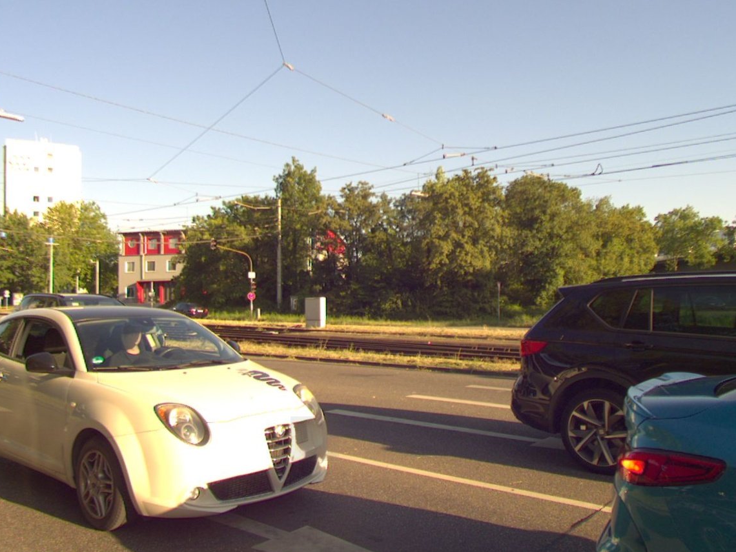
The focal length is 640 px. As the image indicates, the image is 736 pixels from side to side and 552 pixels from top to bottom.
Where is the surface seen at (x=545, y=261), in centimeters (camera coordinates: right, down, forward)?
(1287, -100, 4708)

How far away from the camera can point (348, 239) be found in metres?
56.0

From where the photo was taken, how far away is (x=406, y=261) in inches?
2085

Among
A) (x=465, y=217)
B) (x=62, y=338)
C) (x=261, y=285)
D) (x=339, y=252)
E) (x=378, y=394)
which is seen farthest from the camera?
(x=261, y=285)

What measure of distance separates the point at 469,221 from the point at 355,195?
12.3 metres

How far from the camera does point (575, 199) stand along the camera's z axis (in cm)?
5058

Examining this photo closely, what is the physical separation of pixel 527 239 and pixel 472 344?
24795 mm

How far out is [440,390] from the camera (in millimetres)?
10936

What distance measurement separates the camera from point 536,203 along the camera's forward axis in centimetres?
5022

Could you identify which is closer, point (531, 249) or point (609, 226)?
point (531, 249)

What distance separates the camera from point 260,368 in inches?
200

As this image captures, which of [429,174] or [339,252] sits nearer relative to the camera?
[429,174]

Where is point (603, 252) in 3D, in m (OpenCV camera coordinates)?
(20.33, -1.93, 55.86)

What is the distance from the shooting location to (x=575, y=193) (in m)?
49.9

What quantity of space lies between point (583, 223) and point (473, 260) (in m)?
8.69

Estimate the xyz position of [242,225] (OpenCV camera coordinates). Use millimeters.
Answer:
(-13294, -5174, 68347)

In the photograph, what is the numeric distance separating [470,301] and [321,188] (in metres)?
24.1

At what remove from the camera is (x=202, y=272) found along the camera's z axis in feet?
247

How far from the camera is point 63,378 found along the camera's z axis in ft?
14.6

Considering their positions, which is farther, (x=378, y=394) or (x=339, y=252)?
(x=339, y=252)

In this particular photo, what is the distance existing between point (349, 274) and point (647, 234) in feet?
93.5

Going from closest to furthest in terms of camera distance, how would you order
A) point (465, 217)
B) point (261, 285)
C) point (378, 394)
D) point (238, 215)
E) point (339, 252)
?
point (378, 394), point (465, 217), point (339, 252), point (261, 285), point (238, 215)

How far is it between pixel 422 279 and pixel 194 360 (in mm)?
47940
